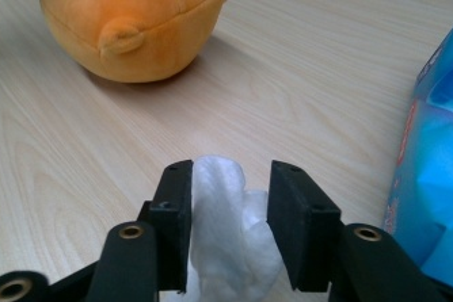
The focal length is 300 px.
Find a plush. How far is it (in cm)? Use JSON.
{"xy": [134, 39], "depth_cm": 20.5}
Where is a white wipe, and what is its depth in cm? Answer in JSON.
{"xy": [235, 266], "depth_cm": 9.2}
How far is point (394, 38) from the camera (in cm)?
27.9
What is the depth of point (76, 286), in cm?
6.1
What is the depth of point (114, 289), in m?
0.05
